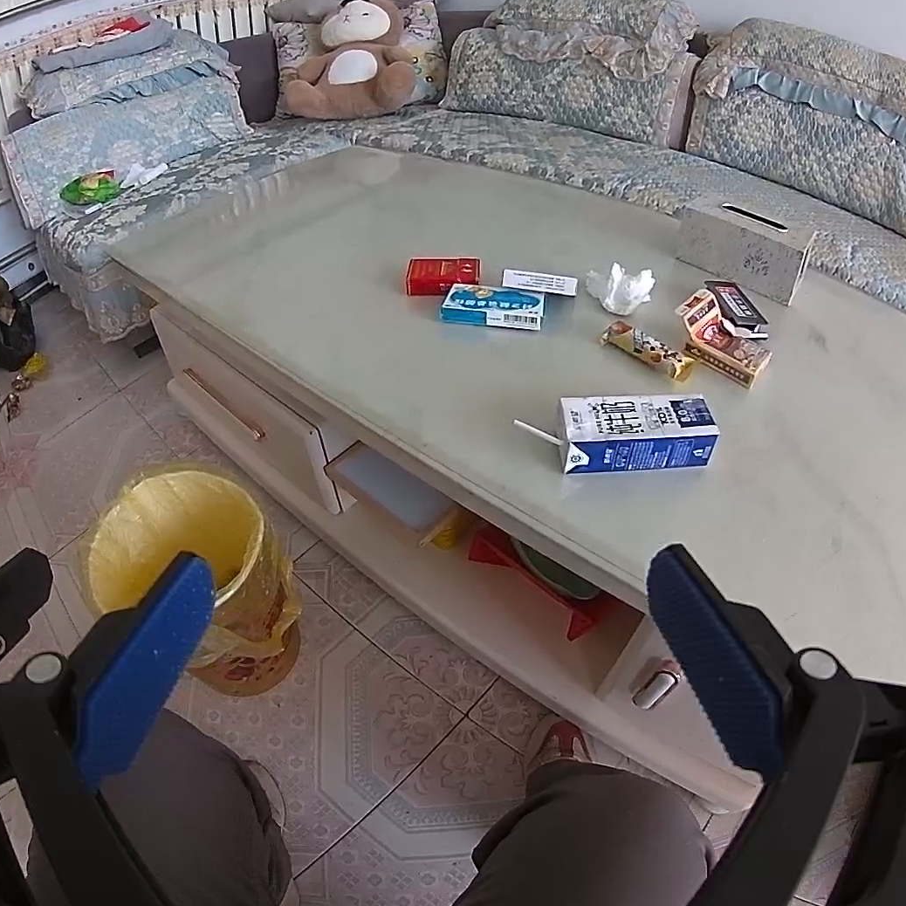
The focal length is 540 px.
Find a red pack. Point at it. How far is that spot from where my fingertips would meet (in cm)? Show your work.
Where the fingertips would meet: at (440, 552), depth ≈ 12.9 cm
Red pack: at (443, 276), depth ≈ 64.5 cm
Ahead = object depth − fingertip depth = 64.5 − 12.9 = 51.6 cm
Right of the fingertips ≈ 0.8 cm
Down from the fingertips ≈ -19.4 cm
Distance = √(ahead² + right² + down²) = √(51.6² + 0.8² + (-19.4)²) = 55.1 cm
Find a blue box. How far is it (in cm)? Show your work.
Position in the image: (493, 306)
Edge pixels: (442, 303), (544, 311)
Span in pixels = √((544 − 442)² + (311 − 303)²) = 102 px
Real span ≈ 11.4 cm
Distance from the camera = focal length × real span / span in pixels = 540 × 11.4 / 102 = 60.4 cm
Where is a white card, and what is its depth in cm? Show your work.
Position in the image: (540, 280)
Edge pixels: (502, 277), (577, 288)
Span in pixels = √((577 − 502)² + (288 − 277)²) = 76 px
Real span ≈ 8.7 cm
Distance from the camera = focal length × real span / span in pixels = 540 × 8.7 / 76 = 61.8 cm
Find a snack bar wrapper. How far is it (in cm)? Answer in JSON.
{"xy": [647, 349], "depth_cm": 52.0}
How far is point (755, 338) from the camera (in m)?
0.54
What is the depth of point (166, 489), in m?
0.69
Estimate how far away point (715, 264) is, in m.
0.67
